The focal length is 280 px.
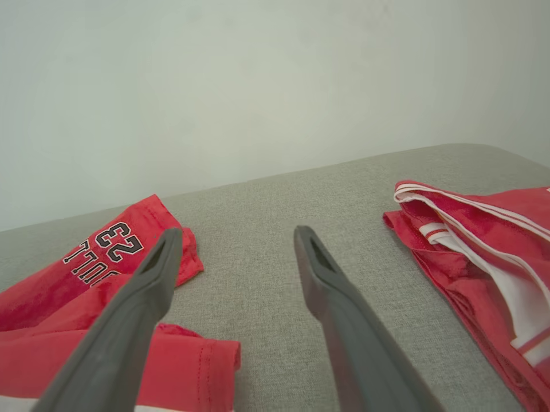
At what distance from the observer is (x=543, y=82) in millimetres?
584

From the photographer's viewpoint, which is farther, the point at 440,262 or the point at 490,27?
the point at 490,27

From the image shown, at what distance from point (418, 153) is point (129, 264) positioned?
1.393ft

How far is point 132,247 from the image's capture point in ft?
0.819

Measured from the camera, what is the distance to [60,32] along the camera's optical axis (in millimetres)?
477

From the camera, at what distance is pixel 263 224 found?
0.306 metres

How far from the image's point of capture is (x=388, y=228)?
10.78 inches

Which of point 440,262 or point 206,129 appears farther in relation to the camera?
point 206,129

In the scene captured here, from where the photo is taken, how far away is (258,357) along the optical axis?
17.7 cm

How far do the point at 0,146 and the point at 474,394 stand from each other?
847 millimetres

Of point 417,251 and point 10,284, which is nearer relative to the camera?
point 417,251

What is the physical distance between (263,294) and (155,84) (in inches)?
19.17

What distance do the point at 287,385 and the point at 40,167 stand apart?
0.705 metres

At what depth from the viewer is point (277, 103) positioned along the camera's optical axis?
56.3cm

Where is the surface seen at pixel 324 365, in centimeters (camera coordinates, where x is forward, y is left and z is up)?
(17.0, -3.1, -9.9)

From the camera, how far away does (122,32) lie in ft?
1.601

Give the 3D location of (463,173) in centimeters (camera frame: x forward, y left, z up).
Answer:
(35.8, -22.6, 3.9)
